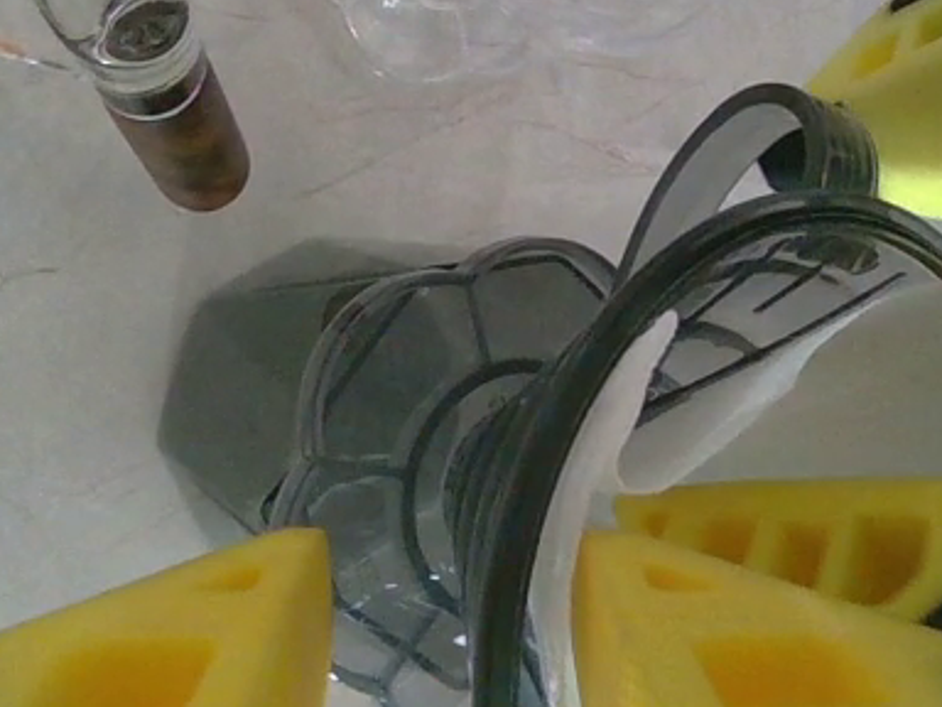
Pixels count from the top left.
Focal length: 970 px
[INFO] the grey dripper located at (410, 433) offset from gripper (L/R): 0.7 cm left.
[INFO] the grey dripper located at (410, 433) approach depth from the gripper tips: 6.9 cm.
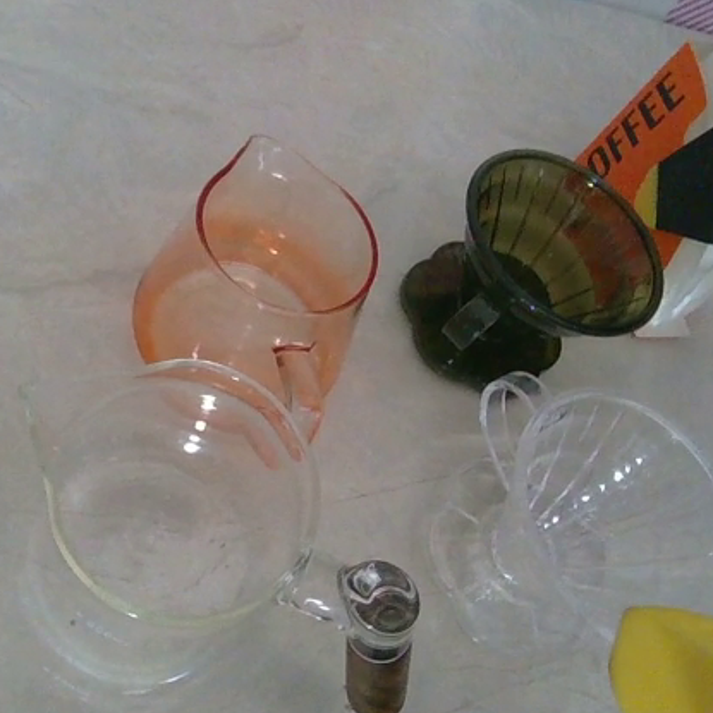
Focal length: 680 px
[INFO] the wood-tipped handle located at (378, 660) offset from gripper (L/R): 3.3 cm right.
[INFO] the dark green dripper located at (564, 243) approach depth from the gripper tips: 28.5 cm.
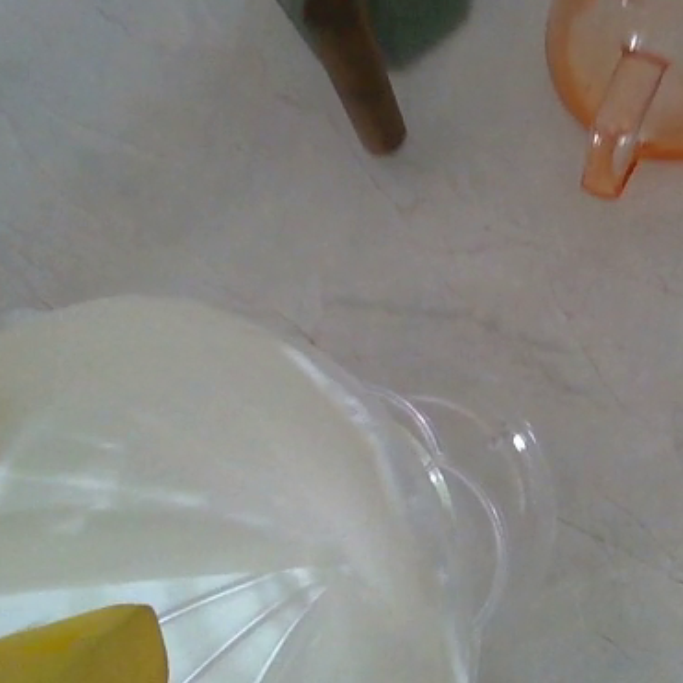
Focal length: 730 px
[INFO] the filter located at (140, 420) offset from gripper (L/R): 10.0 cm left.
[INFO] the dripper located at (461, 532) approach depth from the gripper tips: 16.3 cm.
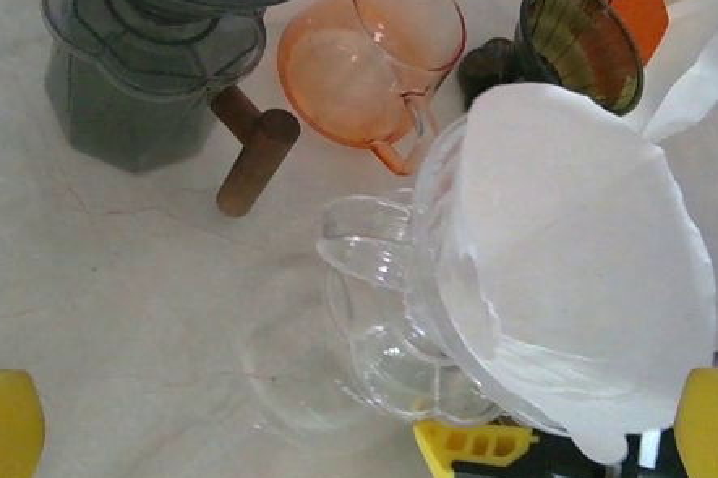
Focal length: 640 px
[INFO] the filter located at (574, 243) offset from gripper (L/R): 6.5 cm right.
[INFO] the filter located at (574, 243) approach depth from the gripper tips: 9.2 cm.
